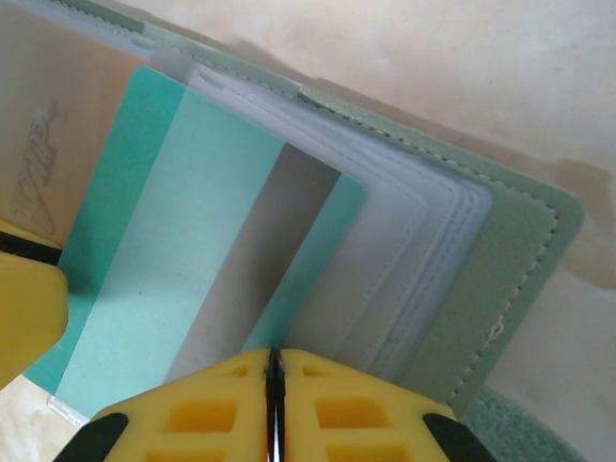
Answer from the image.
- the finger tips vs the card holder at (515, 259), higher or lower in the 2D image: lower
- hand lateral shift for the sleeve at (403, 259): 2.4 centimeters to the right
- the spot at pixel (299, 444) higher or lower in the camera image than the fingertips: lower
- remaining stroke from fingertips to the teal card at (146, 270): 1.2 centimeters
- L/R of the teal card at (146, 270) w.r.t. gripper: left
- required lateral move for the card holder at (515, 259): right
